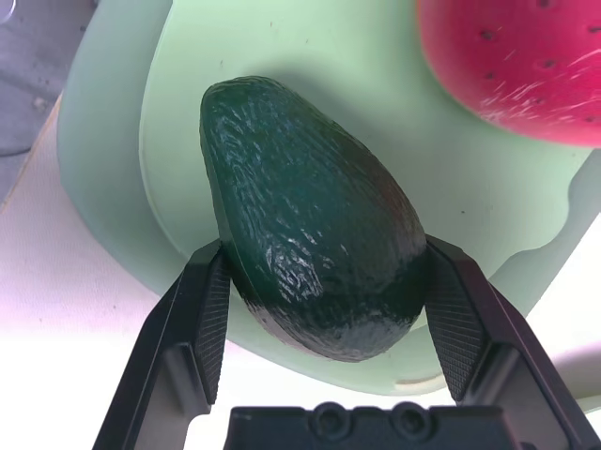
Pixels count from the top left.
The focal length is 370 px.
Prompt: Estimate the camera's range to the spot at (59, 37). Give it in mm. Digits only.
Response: 271

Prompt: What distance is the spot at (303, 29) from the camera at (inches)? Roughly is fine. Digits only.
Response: 5

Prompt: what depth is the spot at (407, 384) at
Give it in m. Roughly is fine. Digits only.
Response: 0.16

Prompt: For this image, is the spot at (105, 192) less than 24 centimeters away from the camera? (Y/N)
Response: Y.

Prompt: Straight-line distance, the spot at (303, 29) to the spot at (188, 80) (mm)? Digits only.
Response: 47

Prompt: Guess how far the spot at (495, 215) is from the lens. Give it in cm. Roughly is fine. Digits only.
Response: 16

